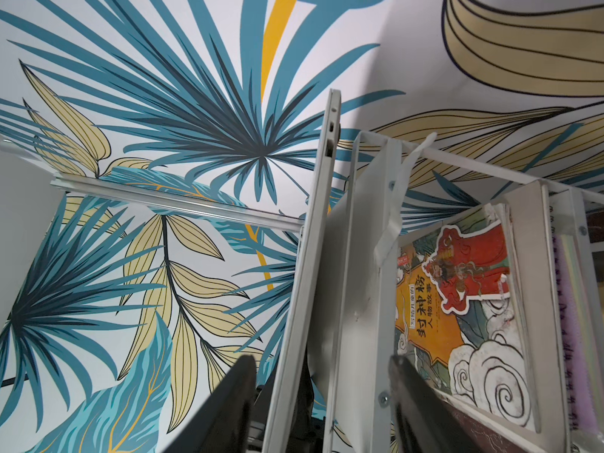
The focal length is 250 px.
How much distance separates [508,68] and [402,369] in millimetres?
253

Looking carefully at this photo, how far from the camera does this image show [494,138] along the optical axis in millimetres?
279

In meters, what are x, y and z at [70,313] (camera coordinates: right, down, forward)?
(-0.509, 0.178, 0.603)

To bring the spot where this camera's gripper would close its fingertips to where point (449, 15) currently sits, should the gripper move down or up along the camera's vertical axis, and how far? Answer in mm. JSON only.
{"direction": "up", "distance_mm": 194}

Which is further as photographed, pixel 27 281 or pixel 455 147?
pixel 27 281

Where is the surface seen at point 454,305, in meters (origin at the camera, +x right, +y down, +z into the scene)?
(0.169, 0.081, 0.271)

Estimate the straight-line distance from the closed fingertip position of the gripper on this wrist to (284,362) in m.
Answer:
0.053

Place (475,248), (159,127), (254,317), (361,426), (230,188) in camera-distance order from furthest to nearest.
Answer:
(254,317) → (230,188) → (159,127) → (475,248) → (361,426)

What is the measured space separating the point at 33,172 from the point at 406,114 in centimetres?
83.3

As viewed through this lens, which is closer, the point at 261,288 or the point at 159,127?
the point at 159,127

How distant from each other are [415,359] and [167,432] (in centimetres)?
56.7

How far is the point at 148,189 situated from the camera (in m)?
0.662

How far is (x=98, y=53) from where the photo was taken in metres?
0.284

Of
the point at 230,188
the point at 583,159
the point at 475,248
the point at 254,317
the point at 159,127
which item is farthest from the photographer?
the point at 254,317

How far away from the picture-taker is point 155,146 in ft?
1.493

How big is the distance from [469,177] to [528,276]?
20.9 centimetres

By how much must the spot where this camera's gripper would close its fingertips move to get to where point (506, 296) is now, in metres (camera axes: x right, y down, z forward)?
(0.169, 0.007, 0.112)

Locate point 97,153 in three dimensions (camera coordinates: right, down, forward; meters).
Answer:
(-0.392, -0.131, 0.518)

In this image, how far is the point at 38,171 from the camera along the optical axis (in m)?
0.644

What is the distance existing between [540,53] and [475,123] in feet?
0.270

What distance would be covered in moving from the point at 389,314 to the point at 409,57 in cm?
20.1

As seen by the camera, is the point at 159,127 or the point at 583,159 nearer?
the point at 583,159

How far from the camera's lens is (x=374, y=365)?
0.153 metres

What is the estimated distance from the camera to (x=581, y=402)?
167mm

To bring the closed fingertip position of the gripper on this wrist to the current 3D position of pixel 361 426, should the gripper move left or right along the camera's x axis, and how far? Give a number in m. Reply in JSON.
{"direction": "right", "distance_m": 0.029}

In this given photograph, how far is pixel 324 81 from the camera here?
25.7cm

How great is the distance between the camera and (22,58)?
313 mm
